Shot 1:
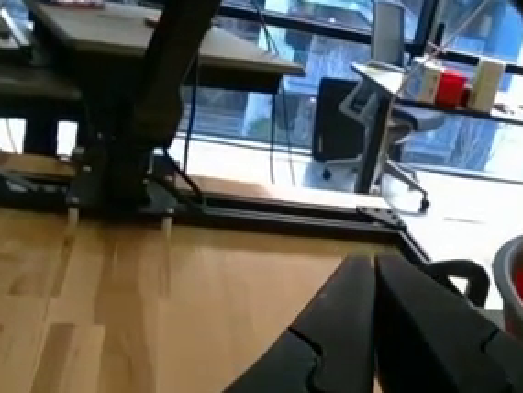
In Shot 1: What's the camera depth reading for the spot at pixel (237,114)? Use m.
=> The range from the camera to the spot at pixel (237,114) is 3.67 m.
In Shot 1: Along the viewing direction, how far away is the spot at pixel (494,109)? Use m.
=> The estimated depth of the spot at pixel (494,109) from the camera is 2.51 m.
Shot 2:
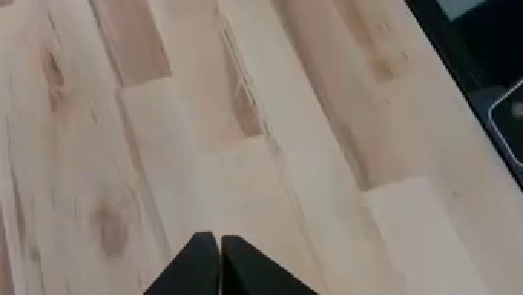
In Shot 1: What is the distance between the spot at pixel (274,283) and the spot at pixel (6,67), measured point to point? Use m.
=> The distance of the spot at pixel (274,283) from the spot at pixel (6,67) is about 0.67 m.
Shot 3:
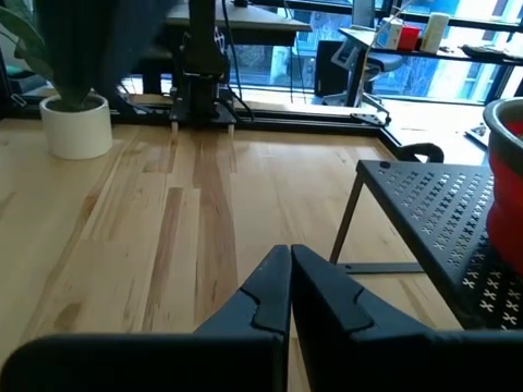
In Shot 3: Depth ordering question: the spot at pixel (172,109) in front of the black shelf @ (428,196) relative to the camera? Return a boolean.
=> false
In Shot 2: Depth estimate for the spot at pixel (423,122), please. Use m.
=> Relative to the camera, the spot at pixel (423,122) sits at a depth of 0.35 m.
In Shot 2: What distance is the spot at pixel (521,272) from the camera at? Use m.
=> From the lens, the spot at pixel (521,272) is about 0.31 m away.
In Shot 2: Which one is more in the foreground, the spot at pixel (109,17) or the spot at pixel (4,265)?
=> Of the spot at pixel (109,17) and the spot at pixel (4,265), the shallower in depth is the spot at pixel (4,265).
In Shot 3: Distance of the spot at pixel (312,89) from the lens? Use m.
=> Relative to the camera, the spot at pixel (312,89) sits at a depth of 3.58 m.
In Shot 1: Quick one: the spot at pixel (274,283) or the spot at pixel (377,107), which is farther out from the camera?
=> Between the spot at pixel (377,107) and the spot at pixel (274,283), the greater distance from the camera belongs to the spot at pixel (377,107).
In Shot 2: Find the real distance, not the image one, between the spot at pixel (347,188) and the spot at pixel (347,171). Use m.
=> Measured point to point, the spot at pixel (347,188) and the spot at pixel (347,171) are 0.01 m apart.
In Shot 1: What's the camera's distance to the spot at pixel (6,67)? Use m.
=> The distance from the camera to the spot at pixel (6,67) is 1.05 m.
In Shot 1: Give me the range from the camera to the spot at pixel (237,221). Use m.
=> The camera sees the spot at pixel (237,221) at a depth of 0.78 m.
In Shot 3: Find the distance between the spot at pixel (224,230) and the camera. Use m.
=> The camera is separated from the spot at pixel (224,230) by 0.43 m.
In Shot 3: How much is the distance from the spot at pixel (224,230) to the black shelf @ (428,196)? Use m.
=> The distance separating the spot at pixel (224,230) and the black shelf @ (428,196) is roughly 0.24 m.
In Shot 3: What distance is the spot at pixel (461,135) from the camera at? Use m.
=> The spot at pixel (461,135) appears at a camera distance of 3.27 m.
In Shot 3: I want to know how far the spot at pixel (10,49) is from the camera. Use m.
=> Looking through the camera, the spot at pixel (10,49) is about 0.60 m away.
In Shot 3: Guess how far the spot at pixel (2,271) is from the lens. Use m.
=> From the lens, the spot at pixel (2,271) is about 0.34 m away.
